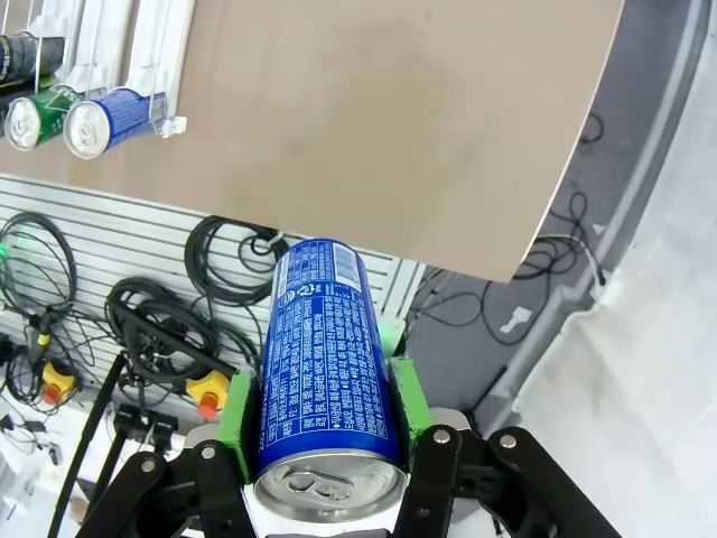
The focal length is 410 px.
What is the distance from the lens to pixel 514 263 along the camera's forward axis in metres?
0.523

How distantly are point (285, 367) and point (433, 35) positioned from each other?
39.1 cm

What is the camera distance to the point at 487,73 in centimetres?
39.6

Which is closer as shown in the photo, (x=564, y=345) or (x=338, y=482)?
(x=338, y=482)

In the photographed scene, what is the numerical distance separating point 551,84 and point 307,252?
39.0cm

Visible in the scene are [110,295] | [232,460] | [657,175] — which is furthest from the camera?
[657,175]

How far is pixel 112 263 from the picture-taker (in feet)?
2.157

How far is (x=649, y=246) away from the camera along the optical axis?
1.316 m

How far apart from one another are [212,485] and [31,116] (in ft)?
1.219

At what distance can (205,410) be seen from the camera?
0.714 metres

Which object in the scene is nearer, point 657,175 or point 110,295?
point 110,295

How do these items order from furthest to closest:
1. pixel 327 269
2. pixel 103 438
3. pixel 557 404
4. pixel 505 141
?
1. pixel 557 404
2. pixel 103 438
3. pixel 505 141
4. pixel 327 269

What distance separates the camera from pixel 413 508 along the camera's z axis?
0.249ft

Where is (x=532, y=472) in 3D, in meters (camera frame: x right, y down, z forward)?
(0.041, 0.046, 0.085)

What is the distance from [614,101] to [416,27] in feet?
4.179

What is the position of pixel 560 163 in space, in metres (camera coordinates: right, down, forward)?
(0.249, -0.147, 0.453)

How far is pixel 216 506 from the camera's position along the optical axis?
0.252 feet

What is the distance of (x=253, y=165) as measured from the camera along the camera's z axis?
17.40 inches

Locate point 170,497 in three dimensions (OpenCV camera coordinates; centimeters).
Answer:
(-4.8, 5.5, 8.6)

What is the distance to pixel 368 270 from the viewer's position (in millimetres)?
682

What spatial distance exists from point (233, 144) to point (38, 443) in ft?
3.505

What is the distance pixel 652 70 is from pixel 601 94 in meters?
0.291

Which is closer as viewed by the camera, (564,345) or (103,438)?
(103,438)
